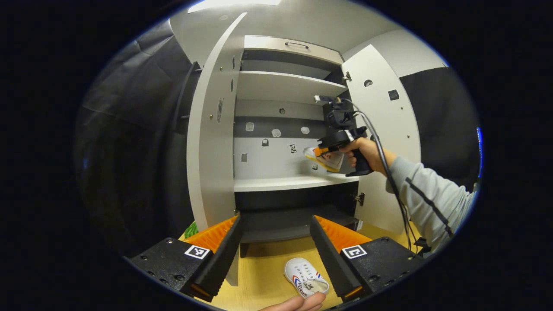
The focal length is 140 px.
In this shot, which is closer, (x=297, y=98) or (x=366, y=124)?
(x=366, y=124)

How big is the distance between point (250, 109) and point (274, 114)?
13.0cm

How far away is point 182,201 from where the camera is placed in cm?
73.3

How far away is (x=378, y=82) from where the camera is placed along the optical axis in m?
0.315

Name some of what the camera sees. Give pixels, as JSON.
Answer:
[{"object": "floor", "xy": [263, 268]}]

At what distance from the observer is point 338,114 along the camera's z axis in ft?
1.168

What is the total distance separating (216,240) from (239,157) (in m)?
0.597

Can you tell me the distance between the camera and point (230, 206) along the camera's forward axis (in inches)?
11.16

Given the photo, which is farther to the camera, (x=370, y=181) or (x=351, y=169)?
(x=351, y=169)

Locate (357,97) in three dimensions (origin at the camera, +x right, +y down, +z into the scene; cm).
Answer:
(33.5, -27.9, 44.8)

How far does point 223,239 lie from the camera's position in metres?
0.092

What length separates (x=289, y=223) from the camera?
18.21 inches

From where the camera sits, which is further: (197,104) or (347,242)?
(197,104)

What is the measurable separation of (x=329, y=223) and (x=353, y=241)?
0.042m

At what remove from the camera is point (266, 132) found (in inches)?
27.40

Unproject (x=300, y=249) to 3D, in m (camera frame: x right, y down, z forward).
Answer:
(0.094, 0.411, 0.417)

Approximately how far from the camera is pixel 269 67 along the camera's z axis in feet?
1.919

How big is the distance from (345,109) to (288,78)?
0.304 m
